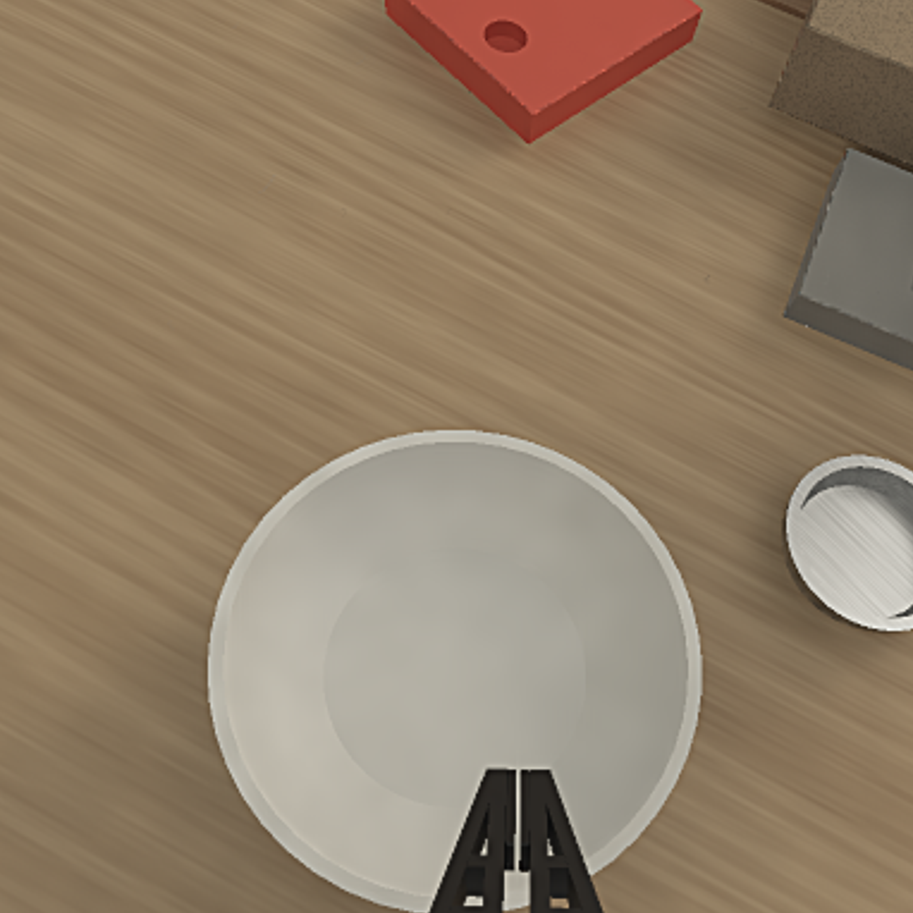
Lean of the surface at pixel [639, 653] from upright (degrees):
48
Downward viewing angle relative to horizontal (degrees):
63
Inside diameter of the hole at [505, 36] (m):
0.016
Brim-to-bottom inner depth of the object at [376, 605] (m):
0.025
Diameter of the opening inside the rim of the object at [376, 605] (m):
0.112
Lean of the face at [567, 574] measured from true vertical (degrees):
61
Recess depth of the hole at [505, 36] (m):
0.006
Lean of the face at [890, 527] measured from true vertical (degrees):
90
